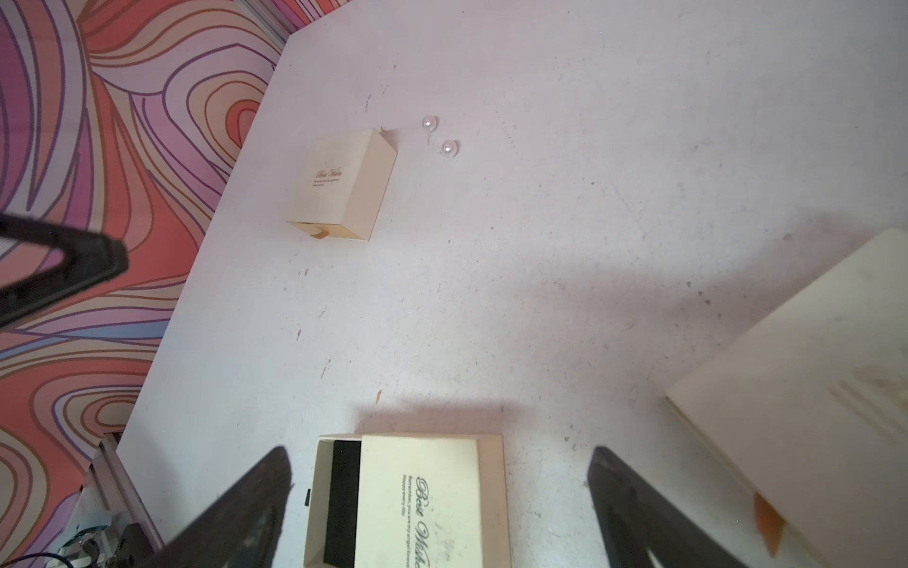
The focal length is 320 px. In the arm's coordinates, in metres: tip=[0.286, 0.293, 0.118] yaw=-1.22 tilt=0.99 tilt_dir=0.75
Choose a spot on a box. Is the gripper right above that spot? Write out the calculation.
Box: at (408, 503)
Where the gripper would land: (535, 452)
Error right in the image ≈ -0.066 m
Error up in the image ≈ -0.025 m
Image right, in the arm's axes = (cos(yaw), sin(yaw)) = (cos(-1.22), sin(-1.22)) = (0.344, -0.939)
Image up, in the arm's axes = (-sin(yaw), cos(yaw)) = (0.939, 0.344)
Move = error right × image right + error up × image up = -0.066 × (0.344, -0.939) + (-0.025) × (0.939, 0.344) = (-0.046, 0.053) m
New position = tip + move = (0.286, 0.293) + (-0.046, 0.053) = (0.240, 0.346) m
Distance to move = √((-0.046)² + 0.053²) = 0.070 m
Lined up (within 0.02 m)? 0.070 ≥ 0.02, so no
